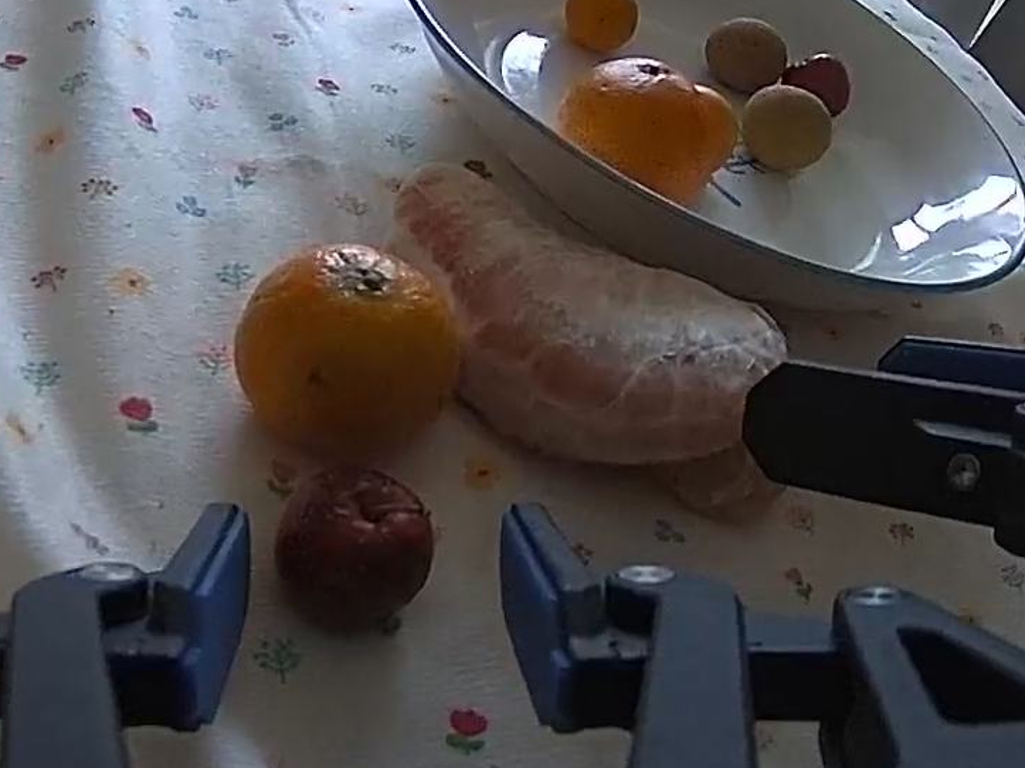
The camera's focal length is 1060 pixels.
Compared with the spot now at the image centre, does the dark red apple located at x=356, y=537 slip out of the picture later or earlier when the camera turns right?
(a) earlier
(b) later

a

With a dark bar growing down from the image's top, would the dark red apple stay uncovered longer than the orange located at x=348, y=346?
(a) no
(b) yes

b

